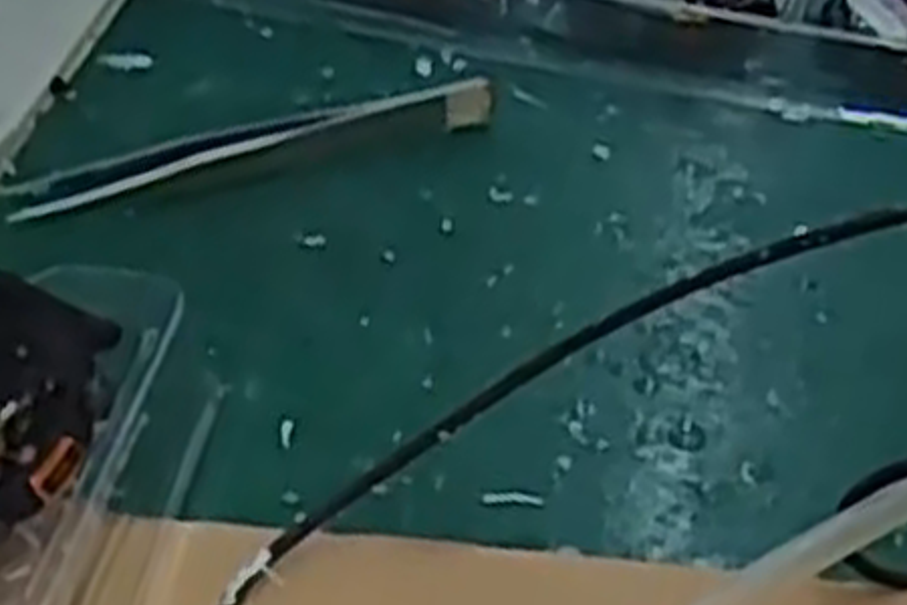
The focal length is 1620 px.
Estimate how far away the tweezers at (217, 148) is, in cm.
37.2
